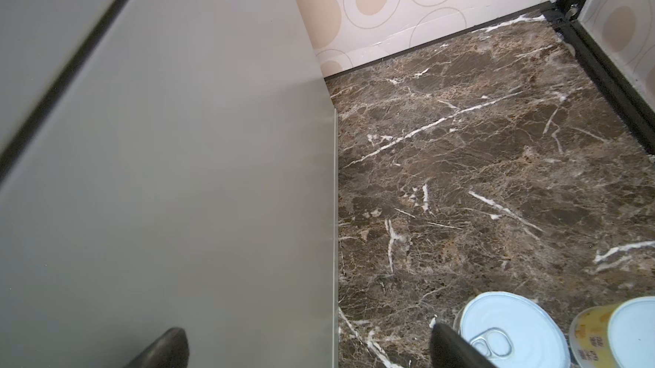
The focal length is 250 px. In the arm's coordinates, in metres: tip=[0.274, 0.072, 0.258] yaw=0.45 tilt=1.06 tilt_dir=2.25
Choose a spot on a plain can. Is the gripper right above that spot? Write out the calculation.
Plain can: pixel (515, 346)
Spot straight below the gripper: (387, 350)
Offset right in the picture ≈ 0.113 m
Offset up in the picture ≈ 0.000 m
Picture right, in the arm's axes = (cos(yaw), sin(yaw)) = (cos(0.45), sin(0.45)) = (0.900, 0.435)
Picture up, in the arm's axes = (-sin(yaw), cos(yaw)) = (-0.435, 0.900)
Move = offset right × picture right + offset up × picture up = 0.113 × (0.900, 0.435) + 0.000 × (-0.435, 0.900) = (0.102, 0.049) m
New position = tip + move = (0.274, 0.072) + (0.102, 0.049) = (0.376, 0.121) m
Length of the move = √(0.102² + 0.049²) = 0.113 m
Lined up (within 0.02 m)? 0.113 ≥ 0.02, so no
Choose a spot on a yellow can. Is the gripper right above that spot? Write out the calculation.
Yellow can: pixel (588, 346)
Spot straight below the gripper: (387, 350)
Offset right in the picture ≈ 0.174 m
Offset up in the picture ≈ -0.001 m
Picture right, in the arm's axes = (cos(yaw), sin(yaw)) = (cos(0.45), sin(0.45)) = (0.900, 0.435)
Picture up, in the arm's axes = (-sin(yaw), cos(yaw)) = (-0.435, 0.900)
Move = offset right × picture right + offset up × picture up = 0.174 × (0.900, 0.435) + (-0.001) × (-0.435, 0.900) = (0.157, 0.075) m
New position = tip + move = (0.274, 0.072) + (0.157, 0.075) = (0.431, 0.147) m
Length of the move = √(0.157² + 0.075²) = 0.174 m
Lined up (within 0.02 m)? 0.174 ≥ 0.02, so no
